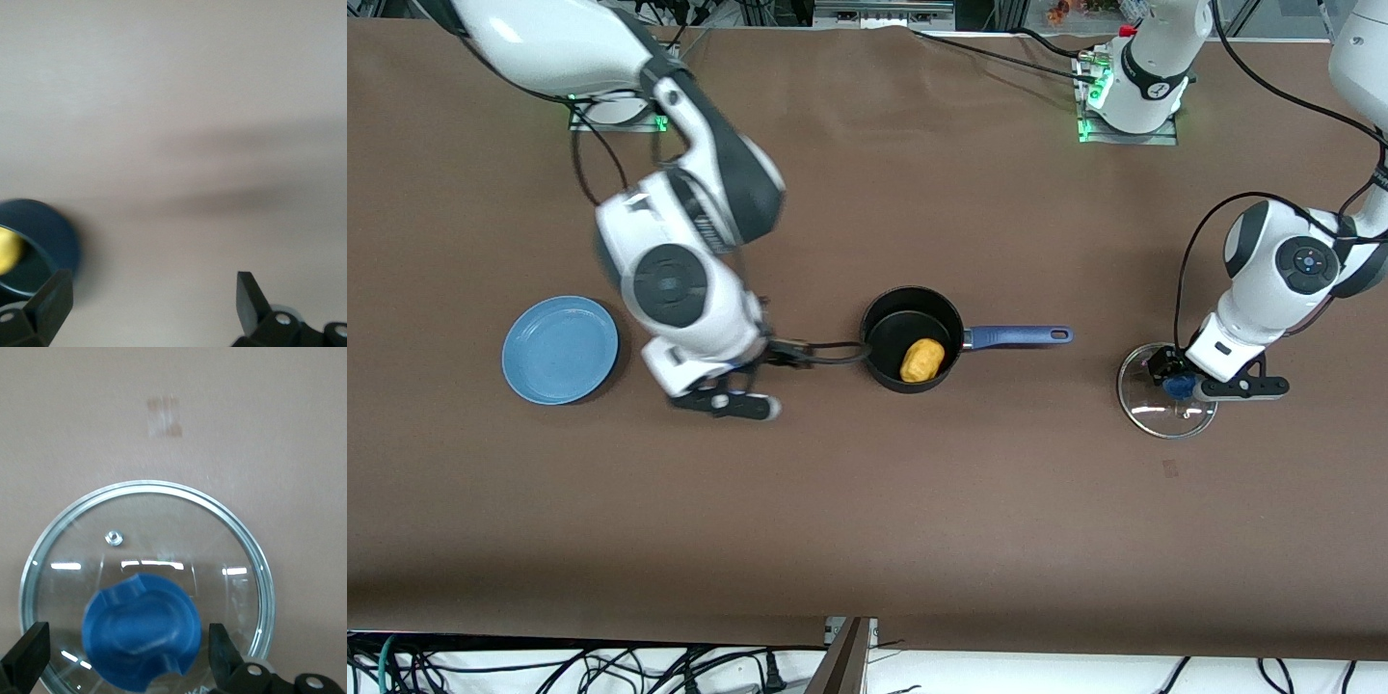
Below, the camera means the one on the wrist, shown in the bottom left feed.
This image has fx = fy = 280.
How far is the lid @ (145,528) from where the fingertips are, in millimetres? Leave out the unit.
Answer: 67
